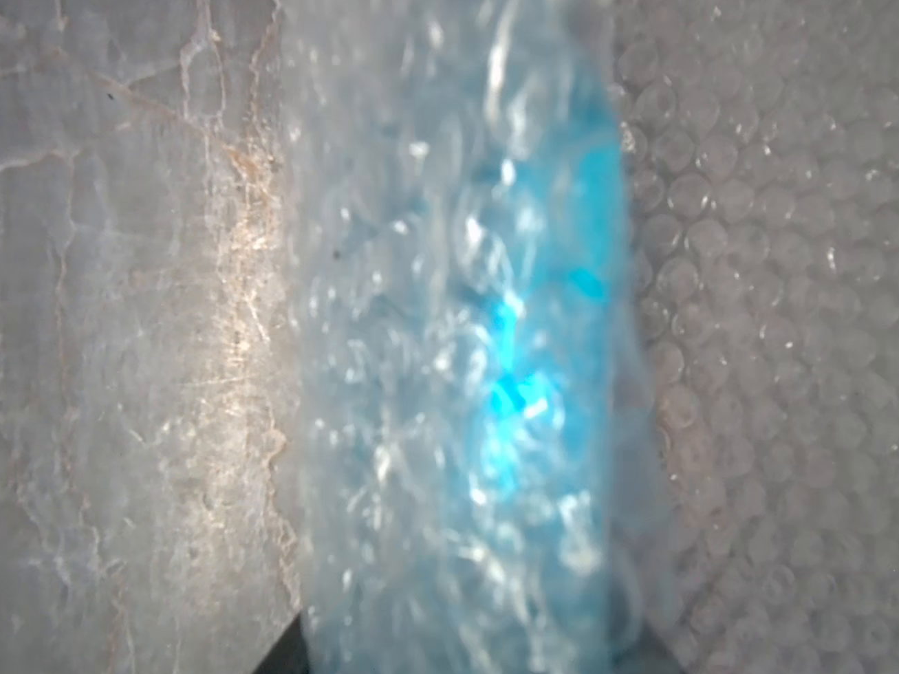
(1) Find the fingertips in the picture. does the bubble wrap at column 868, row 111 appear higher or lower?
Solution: higher
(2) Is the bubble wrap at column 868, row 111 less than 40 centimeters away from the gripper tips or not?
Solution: yep
